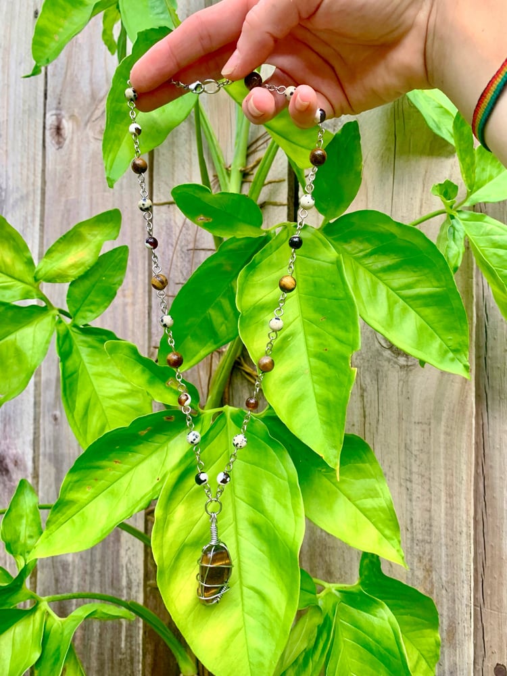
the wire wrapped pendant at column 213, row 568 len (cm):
4.6
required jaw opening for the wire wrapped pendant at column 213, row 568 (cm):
1.6
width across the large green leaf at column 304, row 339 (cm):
5.7
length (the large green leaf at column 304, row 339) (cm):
12.4
